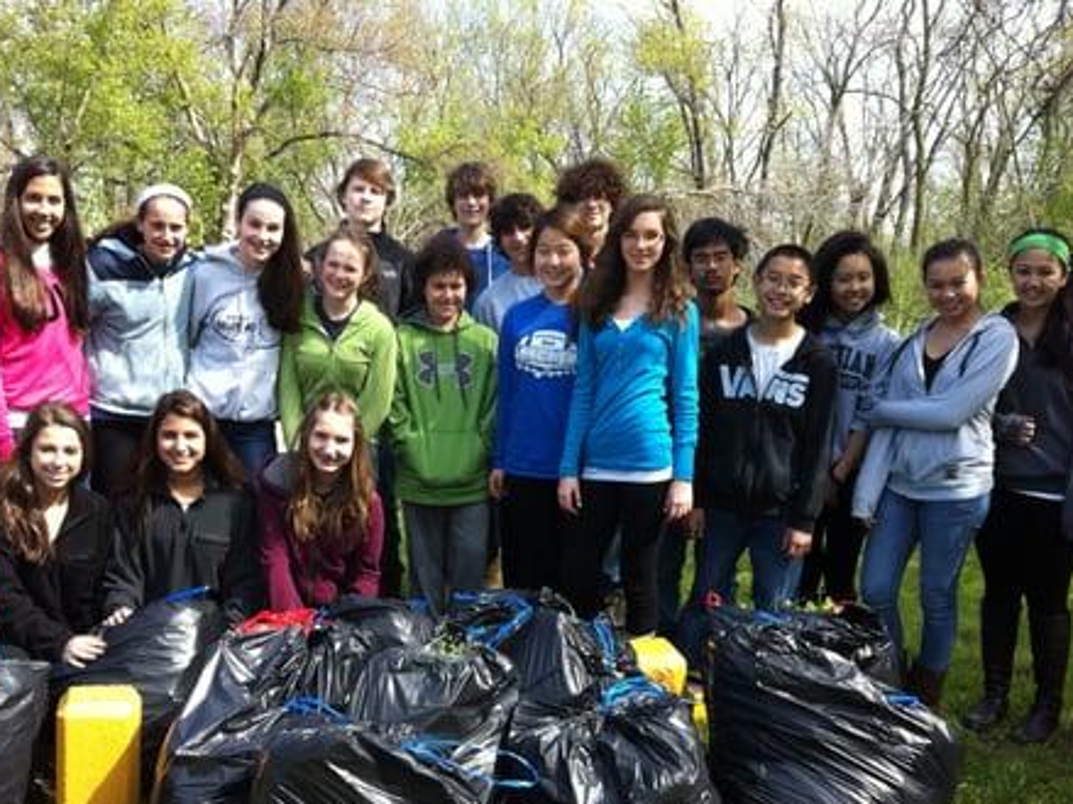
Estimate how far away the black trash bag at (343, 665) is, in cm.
294.5
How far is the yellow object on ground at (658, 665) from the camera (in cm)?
323.6
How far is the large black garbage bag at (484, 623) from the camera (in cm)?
330.3
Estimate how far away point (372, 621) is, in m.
3.264
